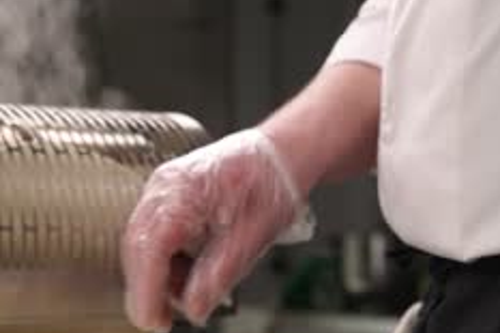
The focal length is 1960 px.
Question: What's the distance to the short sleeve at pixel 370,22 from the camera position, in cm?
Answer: 143.2

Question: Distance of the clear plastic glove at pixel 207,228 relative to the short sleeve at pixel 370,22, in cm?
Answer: 21.1

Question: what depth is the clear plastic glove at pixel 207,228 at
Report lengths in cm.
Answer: 135.6

